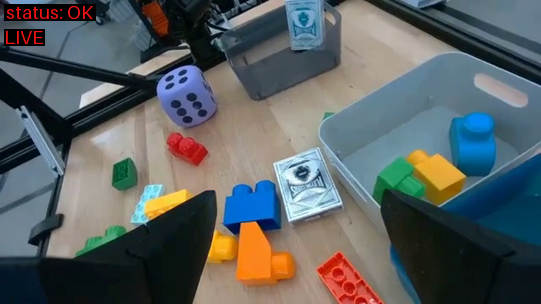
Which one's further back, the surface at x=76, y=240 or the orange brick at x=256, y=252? the surface at x=76, y=240
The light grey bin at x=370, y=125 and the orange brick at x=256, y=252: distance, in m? 0.205 metres
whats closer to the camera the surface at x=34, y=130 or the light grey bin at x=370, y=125 the light grey bin at x=370, y=125
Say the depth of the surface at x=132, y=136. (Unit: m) 0.545 metres
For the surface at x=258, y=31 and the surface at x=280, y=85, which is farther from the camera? the surface at x=258, y=31
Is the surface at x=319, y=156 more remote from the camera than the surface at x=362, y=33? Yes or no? no
